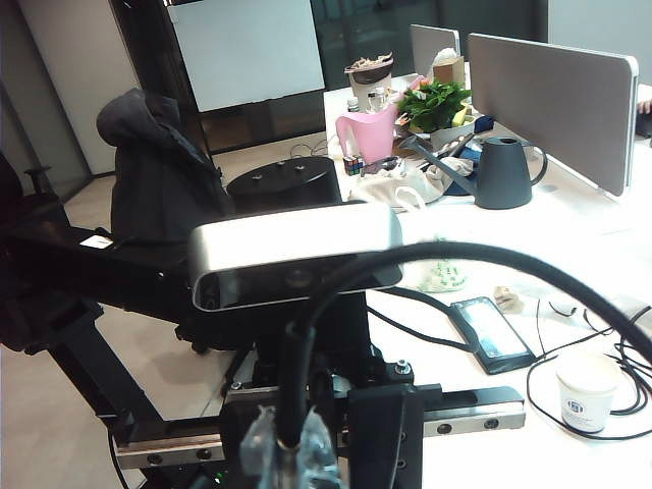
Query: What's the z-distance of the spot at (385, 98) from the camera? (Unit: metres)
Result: 2.0 m
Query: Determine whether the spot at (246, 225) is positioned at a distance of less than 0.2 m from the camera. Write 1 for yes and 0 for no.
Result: 1
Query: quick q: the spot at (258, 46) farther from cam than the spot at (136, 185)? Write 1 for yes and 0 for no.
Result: 1
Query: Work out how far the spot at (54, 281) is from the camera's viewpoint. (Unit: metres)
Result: 0.4 m
